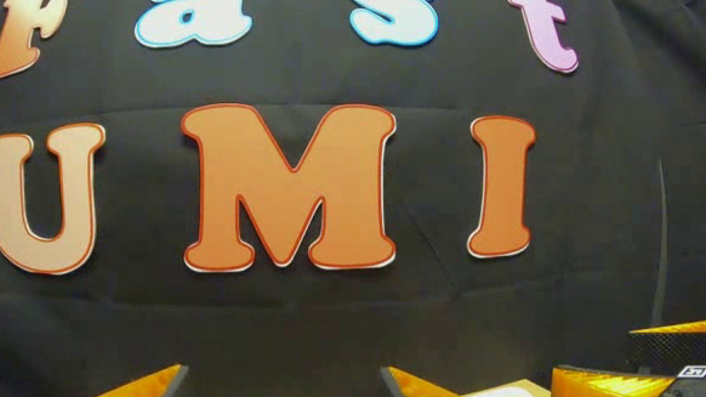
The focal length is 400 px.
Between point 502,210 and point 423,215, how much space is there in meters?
0.145

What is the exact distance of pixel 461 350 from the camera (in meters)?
0.682

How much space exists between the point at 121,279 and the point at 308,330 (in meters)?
0.328

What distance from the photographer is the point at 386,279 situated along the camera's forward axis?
633mm

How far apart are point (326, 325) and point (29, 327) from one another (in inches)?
22.61

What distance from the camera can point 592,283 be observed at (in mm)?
654

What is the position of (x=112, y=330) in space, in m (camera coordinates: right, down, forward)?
(-0.412, 0.262, 0.542)

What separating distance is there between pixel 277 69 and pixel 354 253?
35.4 cm

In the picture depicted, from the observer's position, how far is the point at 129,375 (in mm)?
544

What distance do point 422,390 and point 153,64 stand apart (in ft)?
2.093

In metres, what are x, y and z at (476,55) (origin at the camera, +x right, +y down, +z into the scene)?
(0.234, -0.294, 0.641)

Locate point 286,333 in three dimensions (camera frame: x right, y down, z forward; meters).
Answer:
(-0.104, 0.254, 0.602)

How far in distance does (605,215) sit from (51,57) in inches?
42.73

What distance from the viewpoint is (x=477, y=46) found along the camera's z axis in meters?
0.640

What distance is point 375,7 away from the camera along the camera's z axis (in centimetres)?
60.3

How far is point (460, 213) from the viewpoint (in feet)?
2.118

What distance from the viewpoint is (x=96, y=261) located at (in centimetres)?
52.1

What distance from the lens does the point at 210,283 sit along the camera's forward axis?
1.864 feet
